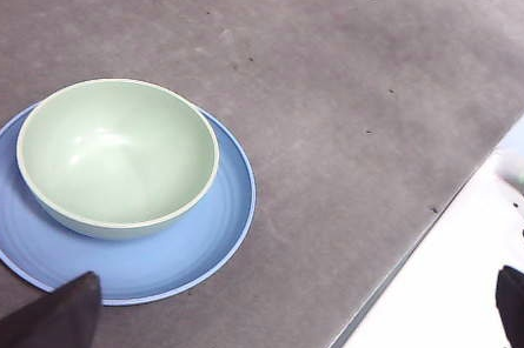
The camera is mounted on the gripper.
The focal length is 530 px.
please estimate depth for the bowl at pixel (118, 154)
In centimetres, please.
44.4 centimetres.
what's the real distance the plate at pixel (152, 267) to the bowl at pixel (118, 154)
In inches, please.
4.1 inches.
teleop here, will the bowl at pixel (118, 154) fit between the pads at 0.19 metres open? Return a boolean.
True
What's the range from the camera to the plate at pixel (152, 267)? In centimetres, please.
39.6 centimetres.
